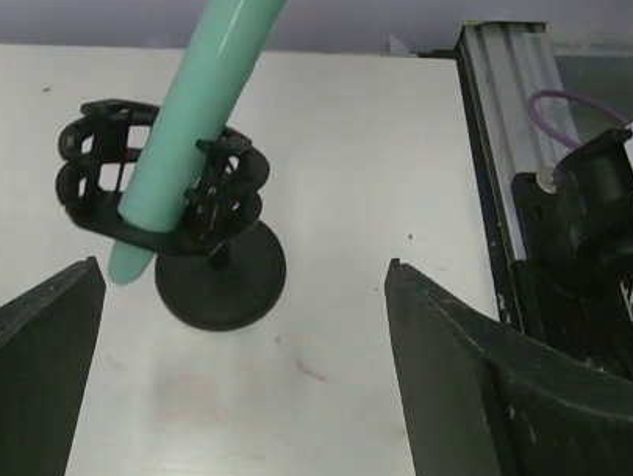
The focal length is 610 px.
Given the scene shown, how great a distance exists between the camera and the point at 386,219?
558 mm

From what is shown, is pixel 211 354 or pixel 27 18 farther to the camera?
pixel 27 18

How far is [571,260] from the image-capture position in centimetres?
49.0

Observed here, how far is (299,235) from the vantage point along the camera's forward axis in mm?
544

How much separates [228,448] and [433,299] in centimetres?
37.3

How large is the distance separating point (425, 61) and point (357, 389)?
0.364 metres

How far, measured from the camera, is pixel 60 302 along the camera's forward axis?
0.120 meters

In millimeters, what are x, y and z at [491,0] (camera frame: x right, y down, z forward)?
(189, -256, 661)

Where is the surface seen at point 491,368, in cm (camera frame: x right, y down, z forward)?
(2.4, 1.8, 8.8)

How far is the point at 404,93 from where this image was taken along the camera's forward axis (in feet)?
2.084

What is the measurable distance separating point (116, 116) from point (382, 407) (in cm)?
29.7

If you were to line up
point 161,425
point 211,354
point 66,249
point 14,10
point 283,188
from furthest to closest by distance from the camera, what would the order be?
point 14,10, point 283,188, point 66,249, point 211,354, point 161,425

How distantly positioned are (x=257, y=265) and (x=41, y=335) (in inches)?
15.77

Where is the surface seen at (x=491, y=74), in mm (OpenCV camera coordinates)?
(186, -174, 657)

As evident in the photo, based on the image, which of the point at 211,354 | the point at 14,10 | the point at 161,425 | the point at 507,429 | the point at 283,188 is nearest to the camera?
the point at 507,429

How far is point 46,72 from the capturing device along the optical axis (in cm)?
61.3

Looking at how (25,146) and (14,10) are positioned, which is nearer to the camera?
(25,146)

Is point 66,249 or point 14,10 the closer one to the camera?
point 66,249

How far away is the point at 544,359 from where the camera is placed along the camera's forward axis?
92 millimetres

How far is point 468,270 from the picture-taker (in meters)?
0.541

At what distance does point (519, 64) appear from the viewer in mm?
666

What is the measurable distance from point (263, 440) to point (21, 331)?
0.381m
